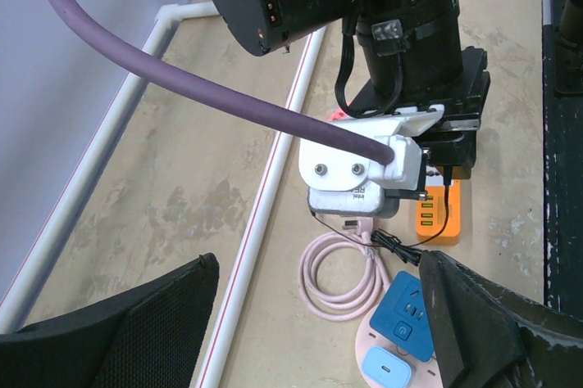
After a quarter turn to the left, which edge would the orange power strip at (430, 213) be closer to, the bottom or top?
top
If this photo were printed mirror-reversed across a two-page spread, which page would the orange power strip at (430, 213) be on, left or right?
left
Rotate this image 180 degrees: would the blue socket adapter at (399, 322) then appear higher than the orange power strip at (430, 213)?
yes
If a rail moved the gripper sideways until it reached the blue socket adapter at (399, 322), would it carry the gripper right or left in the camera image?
right
